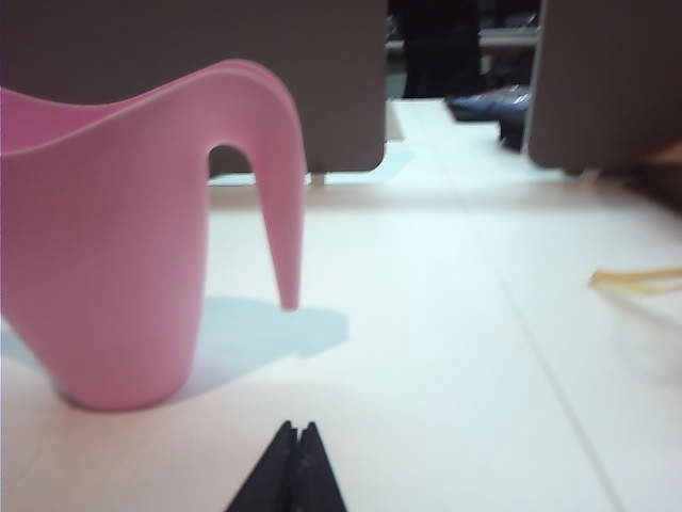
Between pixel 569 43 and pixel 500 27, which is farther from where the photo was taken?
pixel 500 27

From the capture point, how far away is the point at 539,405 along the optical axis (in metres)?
0.323

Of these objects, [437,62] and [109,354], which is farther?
[437,62]

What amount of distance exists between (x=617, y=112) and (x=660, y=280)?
0.990 ft

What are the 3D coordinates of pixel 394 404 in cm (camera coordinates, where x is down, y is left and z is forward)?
(10.1, -3.2, 32.6)

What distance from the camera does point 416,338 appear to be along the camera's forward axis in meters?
0.390

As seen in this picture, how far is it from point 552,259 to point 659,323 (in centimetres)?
12.4

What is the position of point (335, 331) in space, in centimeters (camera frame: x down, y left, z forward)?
(6.4, 1.0, 40.1)

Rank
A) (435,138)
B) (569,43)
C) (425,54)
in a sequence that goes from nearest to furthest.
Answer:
1. (569,43)
2. (435,138)
3. (425,54)

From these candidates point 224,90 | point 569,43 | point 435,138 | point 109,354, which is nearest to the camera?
point 224,90

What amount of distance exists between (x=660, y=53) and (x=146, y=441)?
71.4cm

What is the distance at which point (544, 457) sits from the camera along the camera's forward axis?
11.26 inches

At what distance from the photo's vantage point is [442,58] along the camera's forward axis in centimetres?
283.2

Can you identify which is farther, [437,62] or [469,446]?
[437,62]

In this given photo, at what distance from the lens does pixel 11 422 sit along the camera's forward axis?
1.044 feet

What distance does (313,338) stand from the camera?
39.3cm

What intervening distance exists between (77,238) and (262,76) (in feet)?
0.422

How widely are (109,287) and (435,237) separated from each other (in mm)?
376

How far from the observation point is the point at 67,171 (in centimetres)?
22.9

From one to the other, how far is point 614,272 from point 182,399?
0.395m

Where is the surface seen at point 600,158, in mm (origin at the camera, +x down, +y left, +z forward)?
(-137, -362, 696)

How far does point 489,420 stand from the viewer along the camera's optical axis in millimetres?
312

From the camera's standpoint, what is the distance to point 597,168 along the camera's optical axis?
704 millimetres
